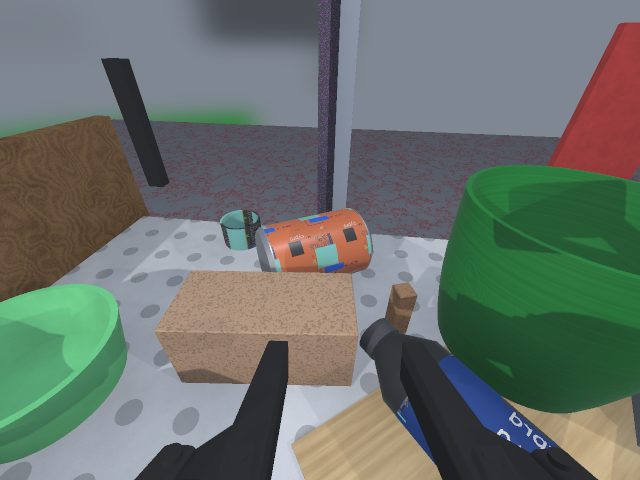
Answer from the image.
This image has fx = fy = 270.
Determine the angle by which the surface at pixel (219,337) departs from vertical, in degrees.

1

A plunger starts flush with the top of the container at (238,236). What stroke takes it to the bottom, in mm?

27

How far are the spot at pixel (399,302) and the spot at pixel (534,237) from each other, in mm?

156

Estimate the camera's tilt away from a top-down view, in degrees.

55

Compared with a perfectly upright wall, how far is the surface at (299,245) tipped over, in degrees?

51

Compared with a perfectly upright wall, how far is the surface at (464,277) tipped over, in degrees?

3

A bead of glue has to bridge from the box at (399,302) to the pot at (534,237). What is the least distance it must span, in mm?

22

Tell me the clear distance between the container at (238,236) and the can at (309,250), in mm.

44

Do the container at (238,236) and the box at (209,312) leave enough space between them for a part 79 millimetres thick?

Yes.

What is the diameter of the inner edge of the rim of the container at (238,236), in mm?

46

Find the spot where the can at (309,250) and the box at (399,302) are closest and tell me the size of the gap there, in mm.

53

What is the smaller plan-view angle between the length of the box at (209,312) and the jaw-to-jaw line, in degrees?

1

